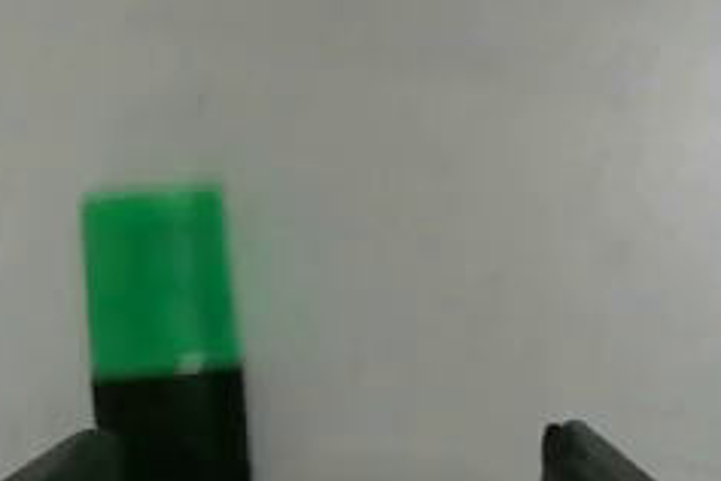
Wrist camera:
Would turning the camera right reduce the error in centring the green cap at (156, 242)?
no

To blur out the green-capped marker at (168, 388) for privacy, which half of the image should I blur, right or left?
left

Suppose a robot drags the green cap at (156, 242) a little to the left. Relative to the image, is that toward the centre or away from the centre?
away from the centre

